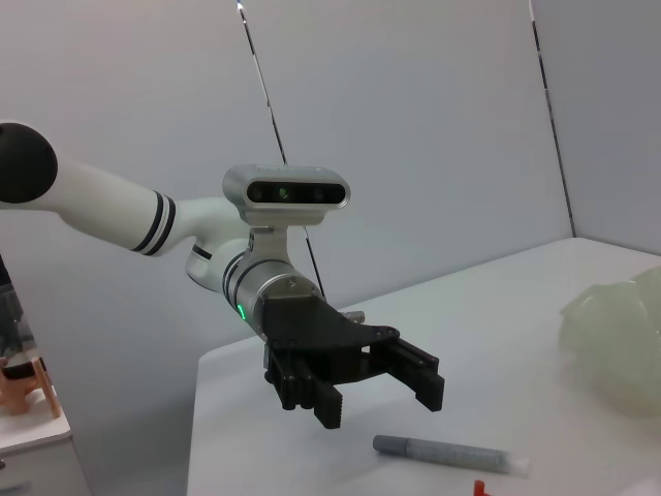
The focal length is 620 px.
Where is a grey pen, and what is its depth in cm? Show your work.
Position in the image: (444, 454)
Opposite edges: (373, 442), (529, 466)
Apparent size = sqrt((529 - 373)^2 + (466 - 442)^2) = 158 px
Actual size ≈ 12.5 cm
Distance from the camera = focal length * actual size / apparent size = 620 * 12.5 / 158 = 49.1 cm
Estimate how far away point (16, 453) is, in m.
1.135
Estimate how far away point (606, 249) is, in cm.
86.6
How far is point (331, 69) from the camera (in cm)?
87.0
